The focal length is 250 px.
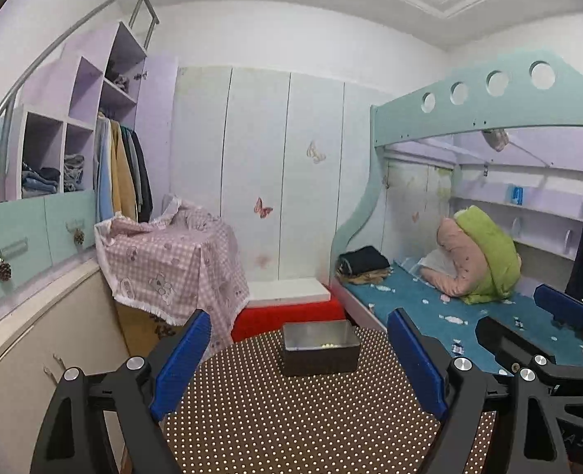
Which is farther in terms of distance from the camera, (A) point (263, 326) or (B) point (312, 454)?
(A) point (263, 326)

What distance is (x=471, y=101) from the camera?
797 mm

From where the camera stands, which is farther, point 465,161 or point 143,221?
point 465,161

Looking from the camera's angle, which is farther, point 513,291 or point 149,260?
point 513,291

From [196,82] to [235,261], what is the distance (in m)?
1.219

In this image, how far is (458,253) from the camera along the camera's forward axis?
54.37 inches

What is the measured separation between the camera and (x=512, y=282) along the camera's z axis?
3.709 ft

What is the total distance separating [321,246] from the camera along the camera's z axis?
182.7 centimetres

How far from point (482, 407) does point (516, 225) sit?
1932mm

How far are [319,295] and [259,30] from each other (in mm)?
1933

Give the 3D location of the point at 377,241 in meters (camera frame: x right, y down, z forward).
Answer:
(0.667, 0.032, 1.903)

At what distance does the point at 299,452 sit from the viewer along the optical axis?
264mm

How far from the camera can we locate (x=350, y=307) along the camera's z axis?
59.82 inches

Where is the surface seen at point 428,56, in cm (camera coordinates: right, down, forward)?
(128.2, -174.5, 170.6)

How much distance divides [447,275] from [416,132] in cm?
93.0

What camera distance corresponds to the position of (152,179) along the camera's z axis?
55.06 inches

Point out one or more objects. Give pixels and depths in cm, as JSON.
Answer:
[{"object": "dotted round table", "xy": [320, 429], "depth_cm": 30.7}]

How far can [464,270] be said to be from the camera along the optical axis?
1.296m
